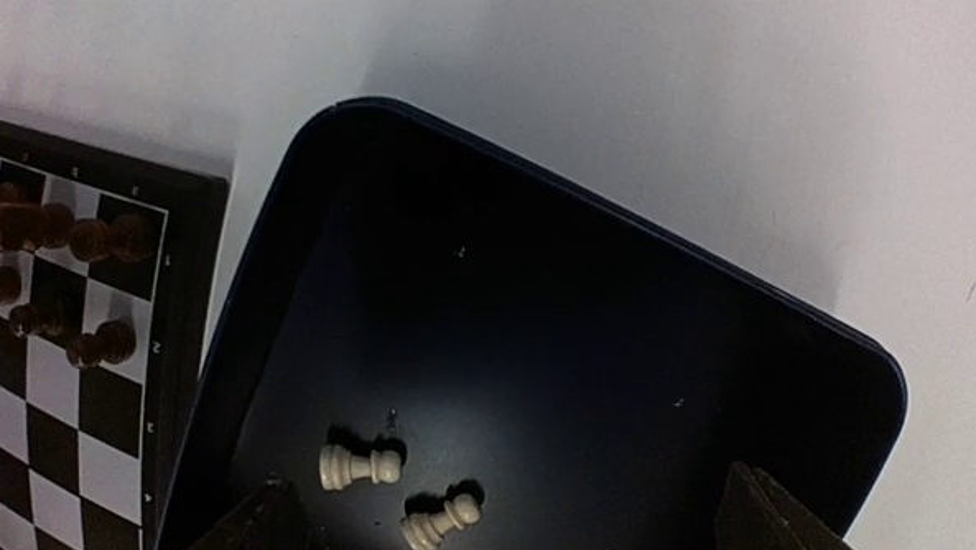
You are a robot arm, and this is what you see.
Input: Estimate the distance between the fingertips and the white pawn at [425, 529].
Output: Roughly 11 cm
Input: Does the TCP fall short of the board at [89, 437] after 4 cm along its heading?
Output: Yes
Input: What is the fingertip distance to the dark blue tray at [436, 297]?
Output: Roughly 10 cm
Input: What lateral correction lines the TCP up with the board at [89, 437]?
Output: Left 16 cm
